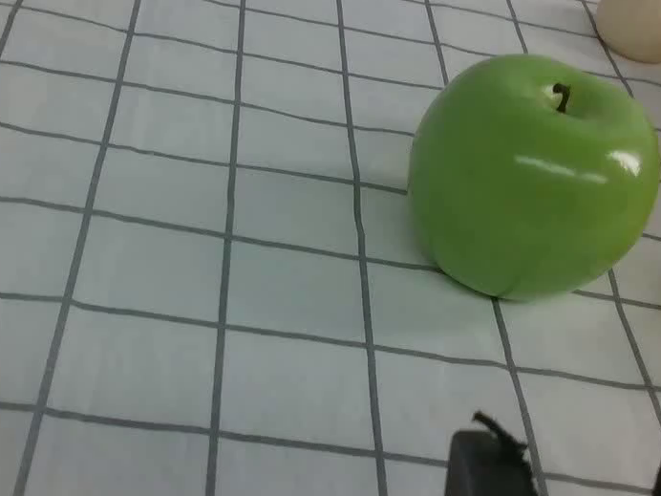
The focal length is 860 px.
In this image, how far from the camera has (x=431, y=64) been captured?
408mm

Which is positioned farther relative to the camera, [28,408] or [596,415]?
[596,415]

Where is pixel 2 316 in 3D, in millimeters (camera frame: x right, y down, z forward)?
(-94, 20, 240)

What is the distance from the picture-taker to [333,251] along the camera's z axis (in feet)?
0.980

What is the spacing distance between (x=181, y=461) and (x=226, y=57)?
19.7 centimetres

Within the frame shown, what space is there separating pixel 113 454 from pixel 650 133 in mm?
192

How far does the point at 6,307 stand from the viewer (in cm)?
24.2

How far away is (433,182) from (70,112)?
134 mm

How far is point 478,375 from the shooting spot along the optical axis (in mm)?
277

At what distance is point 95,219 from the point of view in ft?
0.908

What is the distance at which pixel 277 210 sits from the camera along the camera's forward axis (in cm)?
30.5

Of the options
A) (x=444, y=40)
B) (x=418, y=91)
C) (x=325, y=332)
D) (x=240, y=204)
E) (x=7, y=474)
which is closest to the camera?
(x=7, y=474)

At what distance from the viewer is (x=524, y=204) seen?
0.269 metres

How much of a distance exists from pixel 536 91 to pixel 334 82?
11.9cm

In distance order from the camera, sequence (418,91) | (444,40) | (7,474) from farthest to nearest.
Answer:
(444,40) → (418,91) → (7,474)

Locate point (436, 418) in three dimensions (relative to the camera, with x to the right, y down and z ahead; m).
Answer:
(0.031, 0.051, 0.260)

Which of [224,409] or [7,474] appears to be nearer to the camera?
[7,474]

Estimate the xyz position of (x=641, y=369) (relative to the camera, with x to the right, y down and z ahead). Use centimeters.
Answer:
(10.4, 4.1, 30.2)

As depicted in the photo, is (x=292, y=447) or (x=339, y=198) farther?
(x=339, y=198)

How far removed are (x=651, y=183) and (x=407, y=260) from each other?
0.080 m

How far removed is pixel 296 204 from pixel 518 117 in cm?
8.4

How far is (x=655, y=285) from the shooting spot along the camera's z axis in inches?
13.27

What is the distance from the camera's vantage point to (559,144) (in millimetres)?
265
